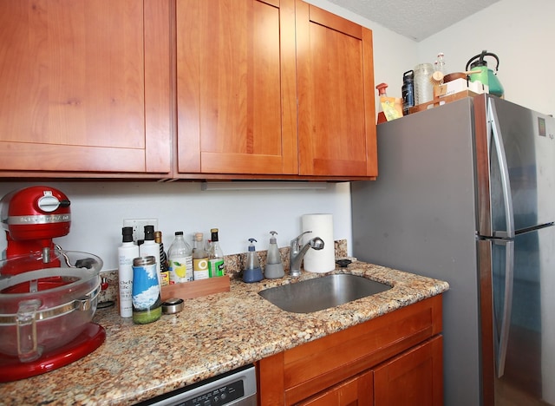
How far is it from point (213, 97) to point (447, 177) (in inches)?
41.2

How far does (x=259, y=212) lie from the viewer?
58.4 inches

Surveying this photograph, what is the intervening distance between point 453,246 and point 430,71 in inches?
38.0

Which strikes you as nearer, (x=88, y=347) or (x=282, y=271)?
(x=88, y=347)

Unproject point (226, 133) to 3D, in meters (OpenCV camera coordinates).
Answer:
(-0.19, -0.26, 1.02)

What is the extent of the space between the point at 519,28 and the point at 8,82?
8.25 feet

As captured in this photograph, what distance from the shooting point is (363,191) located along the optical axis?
1673 mm

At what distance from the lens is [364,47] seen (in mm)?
1385

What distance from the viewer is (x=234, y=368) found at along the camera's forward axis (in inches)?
28.0

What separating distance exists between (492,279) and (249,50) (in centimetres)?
133

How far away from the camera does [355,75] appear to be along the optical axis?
135 centimetres

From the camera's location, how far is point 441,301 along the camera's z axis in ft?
4.12

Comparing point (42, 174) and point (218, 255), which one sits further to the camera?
point (218, 255)

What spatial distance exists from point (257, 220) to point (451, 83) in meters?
1.16

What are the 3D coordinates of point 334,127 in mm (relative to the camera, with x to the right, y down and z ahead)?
(259, -342, 1271)

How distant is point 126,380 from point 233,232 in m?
0.82

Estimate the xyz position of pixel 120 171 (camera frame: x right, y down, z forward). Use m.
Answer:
(-0.48, -0.10, 0.86)

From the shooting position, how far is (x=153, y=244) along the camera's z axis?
3.33ft

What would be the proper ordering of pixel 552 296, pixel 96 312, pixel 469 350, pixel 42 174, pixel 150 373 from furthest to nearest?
1. pixel 552 296
2. pixel 469 350
3. pixel 96 312
4. pixel 42 174
5. pixel 150 373

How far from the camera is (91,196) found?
110cm

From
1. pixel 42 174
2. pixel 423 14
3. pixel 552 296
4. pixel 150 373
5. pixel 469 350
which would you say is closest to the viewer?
pixel 150 373

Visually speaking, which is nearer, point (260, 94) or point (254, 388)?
point (254, 388)

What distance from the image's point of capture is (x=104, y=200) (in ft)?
3.66
